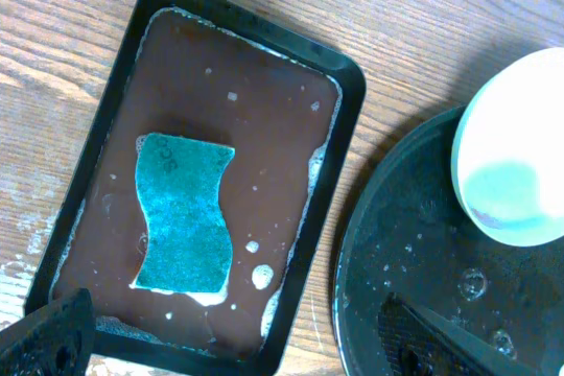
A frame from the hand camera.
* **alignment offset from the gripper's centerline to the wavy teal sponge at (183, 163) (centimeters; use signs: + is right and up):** (-3.9, -2.1)
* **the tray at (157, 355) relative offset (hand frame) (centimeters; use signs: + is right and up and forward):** (-6.1, -15.7, 10.5)
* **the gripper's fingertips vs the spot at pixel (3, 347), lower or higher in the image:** higher
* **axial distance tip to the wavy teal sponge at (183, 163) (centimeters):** 16.2
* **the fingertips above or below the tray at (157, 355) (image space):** above
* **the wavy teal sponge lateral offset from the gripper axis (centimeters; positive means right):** -3.9
